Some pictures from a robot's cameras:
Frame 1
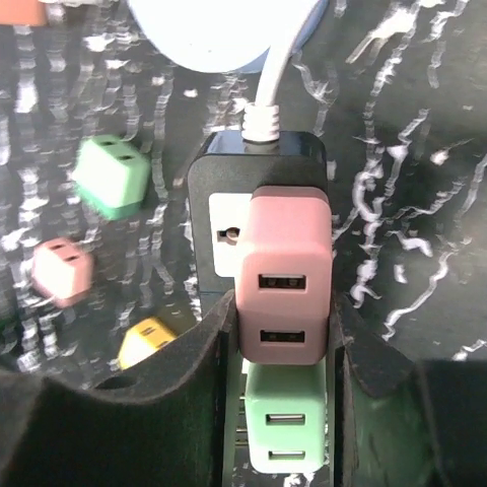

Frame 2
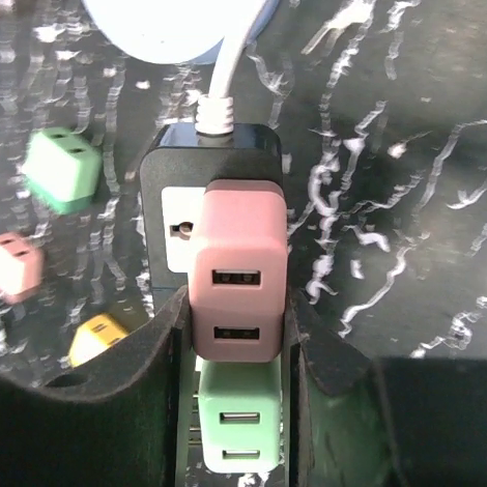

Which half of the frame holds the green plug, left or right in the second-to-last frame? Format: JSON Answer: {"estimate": "left"}
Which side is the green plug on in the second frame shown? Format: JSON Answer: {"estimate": "left"}
